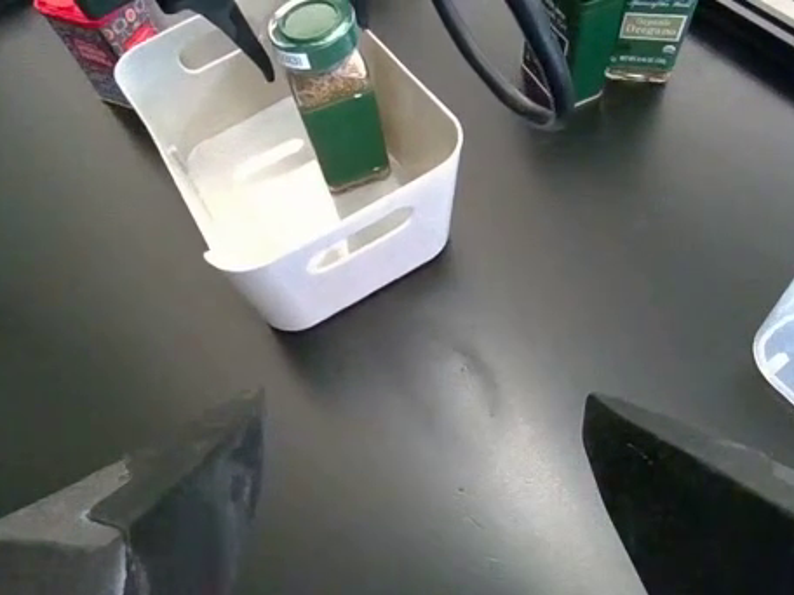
<question>According to the camera on the gripper, do we move up or down to point at the green-lidded spice jar at (312, 28)?</question>
<answer>It has to go up to point at the green-lidded spice jar at (312, 28).</answer>
<question>In the left-right direction, how far is the green-lidded spice jar at (312, 28) from the fingers, in centimeters?</question>
<answer>Close to 4.3cm left.</answer>
<question>Distance the end effector must still advance to draw even with the green-lidded spice jar at (312, 28), in centimeters?</question>
<answer>The green-lidded spice jar at (312, 28): 22.0cm.</answer>
